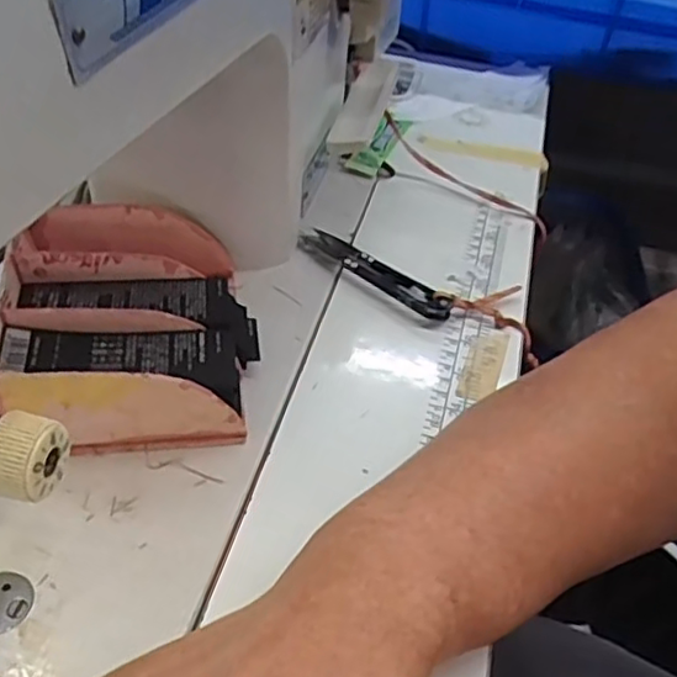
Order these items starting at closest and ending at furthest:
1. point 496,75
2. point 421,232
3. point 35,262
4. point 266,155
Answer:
point 35,262, point 266,155, point 421,232, point 496,75

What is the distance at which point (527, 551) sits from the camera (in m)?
0.25

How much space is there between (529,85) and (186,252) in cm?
38.3

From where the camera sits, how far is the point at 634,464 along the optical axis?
0.28 meters

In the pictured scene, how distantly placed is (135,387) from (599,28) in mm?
526

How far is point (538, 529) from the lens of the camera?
25.7 cm

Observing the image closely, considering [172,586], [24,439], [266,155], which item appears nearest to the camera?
[24,439]

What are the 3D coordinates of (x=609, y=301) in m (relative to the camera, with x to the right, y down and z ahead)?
(0.346, -0.047, 0.941)

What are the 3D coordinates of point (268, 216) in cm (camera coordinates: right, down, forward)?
(-3.9, -6.8, 41.9)

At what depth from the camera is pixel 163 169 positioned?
396 mm

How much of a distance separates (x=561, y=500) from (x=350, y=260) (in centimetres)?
20.5

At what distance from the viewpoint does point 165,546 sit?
295mm

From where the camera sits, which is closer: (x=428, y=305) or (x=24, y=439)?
(x=24, y=439)

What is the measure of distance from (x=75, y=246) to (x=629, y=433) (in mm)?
276

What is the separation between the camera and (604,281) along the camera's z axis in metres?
0.93

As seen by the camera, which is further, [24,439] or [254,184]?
[254,184]

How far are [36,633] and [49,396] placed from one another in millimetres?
88

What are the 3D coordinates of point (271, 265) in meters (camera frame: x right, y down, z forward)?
(-0.039, -0.042, 0.438)

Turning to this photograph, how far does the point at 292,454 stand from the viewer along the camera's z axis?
33.2 centimetres

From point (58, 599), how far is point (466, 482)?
0.16 metres

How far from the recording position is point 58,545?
0.29 meters

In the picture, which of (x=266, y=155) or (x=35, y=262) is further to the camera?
(x=266, y=155)

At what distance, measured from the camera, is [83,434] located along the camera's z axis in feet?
1.05
